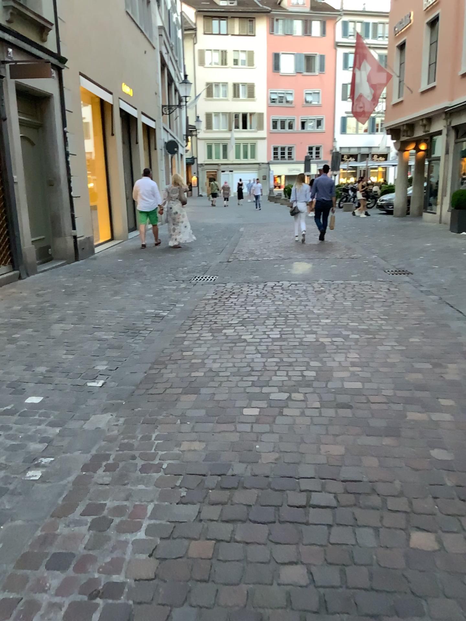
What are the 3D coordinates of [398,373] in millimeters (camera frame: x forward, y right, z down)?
(3545, 1138, 479)

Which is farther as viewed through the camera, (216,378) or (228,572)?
(216,378)

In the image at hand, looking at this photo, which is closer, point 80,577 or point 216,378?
point 80,577

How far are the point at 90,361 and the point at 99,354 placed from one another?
17 cm

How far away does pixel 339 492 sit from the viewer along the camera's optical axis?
2189mm

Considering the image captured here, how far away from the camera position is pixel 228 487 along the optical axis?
2.25 metres

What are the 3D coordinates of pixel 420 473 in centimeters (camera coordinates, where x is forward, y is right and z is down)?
(233, 85, 76)

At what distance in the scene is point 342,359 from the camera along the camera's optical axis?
3.86 metres

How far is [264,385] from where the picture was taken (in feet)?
11.2

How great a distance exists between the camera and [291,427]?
110 inches

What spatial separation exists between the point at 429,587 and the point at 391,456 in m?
0.83

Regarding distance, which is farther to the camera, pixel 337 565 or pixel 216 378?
pixel 216 378

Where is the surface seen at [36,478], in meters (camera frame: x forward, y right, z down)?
(2.42, -0.91, 0.81)

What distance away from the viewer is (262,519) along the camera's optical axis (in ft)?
6.67

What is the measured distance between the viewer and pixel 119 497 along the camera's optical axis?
7.29 feet

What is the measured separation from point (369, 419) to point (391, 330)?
6.09 feet

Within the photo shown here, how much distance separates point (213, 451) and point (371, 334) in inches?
90.7

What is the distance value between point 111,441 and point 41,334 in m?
2.19

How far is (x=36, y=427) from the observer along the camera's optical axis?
2.93 m

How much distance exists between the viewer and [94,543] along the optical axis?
6.38ft

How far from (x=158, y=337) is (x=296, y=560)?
2957 millimetres
